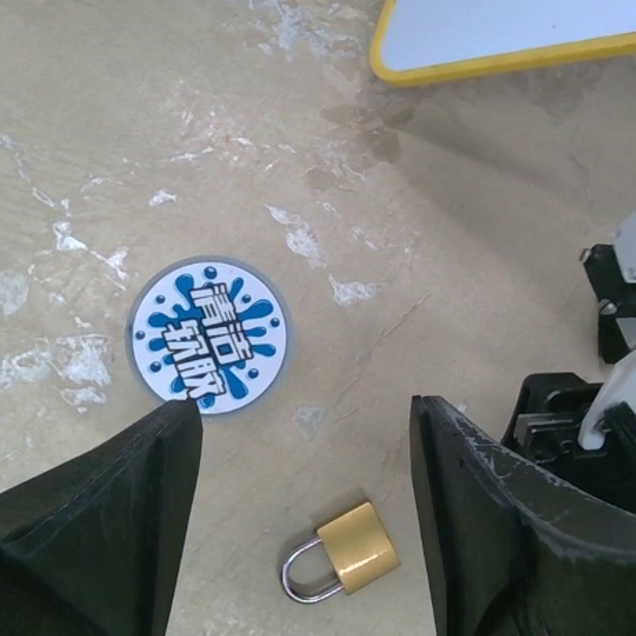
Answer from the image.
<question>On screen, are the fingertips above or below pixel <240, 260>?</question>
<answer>The fingertips appear below pixel <240, 260> in the image.</answer>
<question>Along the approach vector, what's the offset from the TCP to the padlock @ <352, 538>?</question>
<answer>0.031 m.</answer>
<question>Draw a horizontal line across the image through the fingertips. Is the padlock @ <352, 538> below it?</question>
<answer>Yes.</answer>
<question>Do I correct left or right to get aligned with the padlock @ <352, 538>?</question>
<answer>Hmm, right.</answer>
